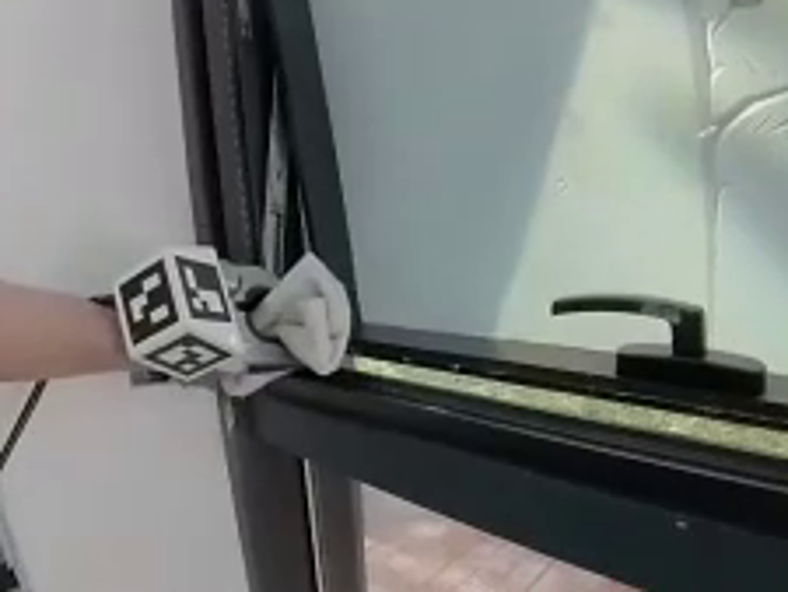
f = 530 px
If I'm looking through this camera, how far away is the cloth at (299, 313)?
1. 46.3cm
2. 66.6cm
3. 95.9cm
1
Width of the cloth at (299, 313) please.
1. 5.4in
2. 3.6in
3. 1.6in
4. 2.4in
2
